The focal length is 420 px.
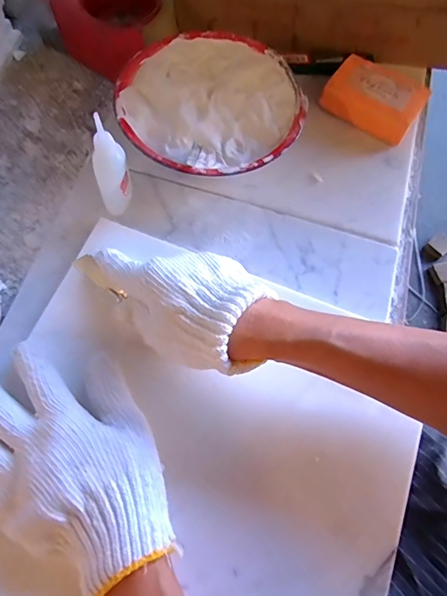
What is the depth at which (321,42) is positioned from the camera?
465 mm

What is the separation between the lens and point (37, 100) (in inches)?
17.44

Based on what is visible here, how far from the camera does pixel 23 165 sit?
41.3cm

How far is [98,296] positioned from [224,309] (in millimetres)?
132

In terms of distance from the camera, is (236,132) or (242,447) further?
(236,132)

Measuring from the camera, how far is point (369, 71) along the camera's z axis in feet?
1.400

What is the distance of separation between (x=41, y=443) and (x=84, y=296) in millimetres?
121

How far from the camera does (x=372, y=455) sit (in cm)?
30.6

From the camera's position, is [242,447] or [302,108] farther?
[302,108]

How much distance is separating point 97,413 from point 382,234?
0.294 metres

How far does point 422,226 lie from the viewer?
4.309 ft

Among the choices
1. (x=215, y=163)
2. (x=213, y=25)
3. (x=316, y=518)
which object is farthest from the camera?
(x=213, y=25)

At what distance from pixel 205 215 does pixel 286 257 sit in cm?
8.4

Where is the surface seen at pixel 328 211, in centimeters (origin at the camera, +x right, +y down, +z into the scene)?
(10.1, -8.4, 40.4)

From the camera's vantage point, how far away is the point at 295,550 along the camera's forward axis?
28.4 centimetres

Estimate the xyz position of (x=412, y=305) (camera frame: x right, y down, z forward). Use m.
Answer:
(0.567, 0.022, 1.257)

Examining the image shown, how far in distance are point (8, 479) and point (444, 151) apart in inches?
59.69

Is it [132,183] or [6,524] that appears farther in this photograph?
[132,183]

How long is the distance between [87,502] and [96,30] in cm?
42.3

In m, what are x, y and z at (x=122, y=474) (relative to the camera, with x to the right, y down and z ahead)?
(-0.061, 0.107, 0.255)

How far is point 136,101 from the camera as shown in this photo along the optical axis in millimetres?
375

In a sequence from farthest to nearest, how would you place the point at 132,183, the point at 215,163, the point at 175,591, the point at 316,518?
the point at 132,183 → the point at 215,163 → the point at 316,518 → the point at 175,591

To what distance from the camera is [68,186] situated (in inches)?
15.84
